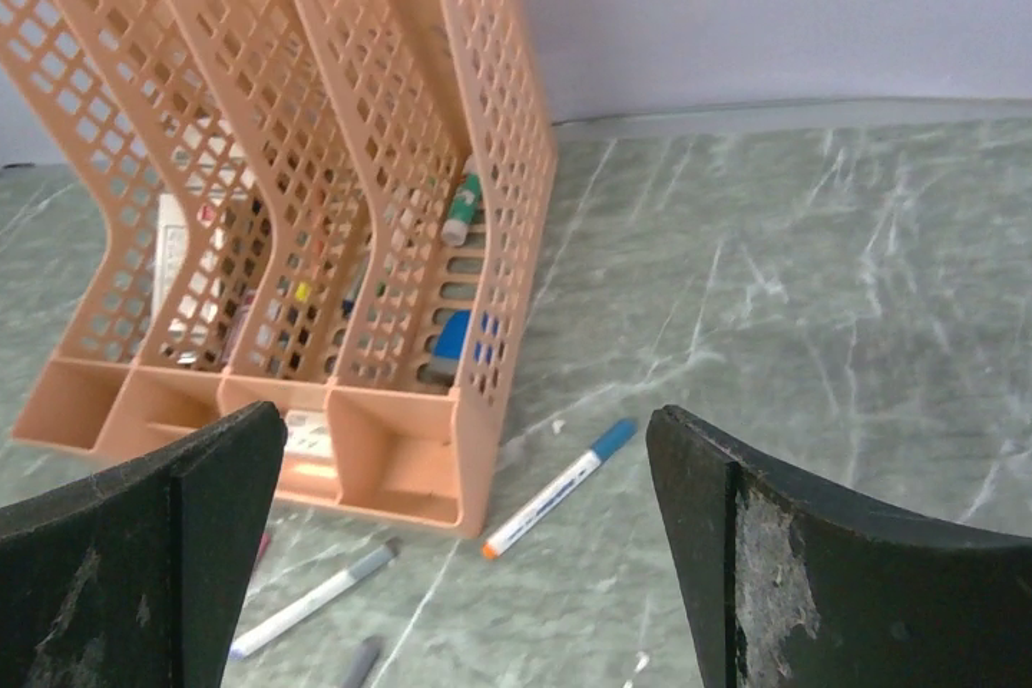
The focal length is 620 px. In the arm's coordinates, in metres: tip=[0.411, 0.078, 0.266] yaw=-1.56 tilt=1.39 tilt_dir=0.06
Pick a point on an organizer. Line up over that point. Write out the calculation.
Organizer: at (445, 172)
Spot straight below the gripper: (595, 581)
Offset right in the image ≈ -0.090 m
Offset up in the image ≈ 0.308 m
Image right, in the arm's axes = (cos(yaw), sin(yaw)) = (cos(-1.56), sin(-1.56)) = (0.011, -1.000)
Image up, in the arm's axes = (-sin(yaw), cos(yaw)) = (1.000, 0.011)
Move = offset right · image right + offset up · image up = -0.090 · (0.011, -1.000) + 0.308 · (1.000, 0.011) = (0.307, 0.093) m
Goal = tip + move = (0.411, 0.078) + (0.307, 0.093) = (0.718, 0.171) m
Distance to move = √(0.307² + 0.093²) = 0.321 m
Lined up before moving (within 0.02 m)? 0.321 ≥ 0.02, so no
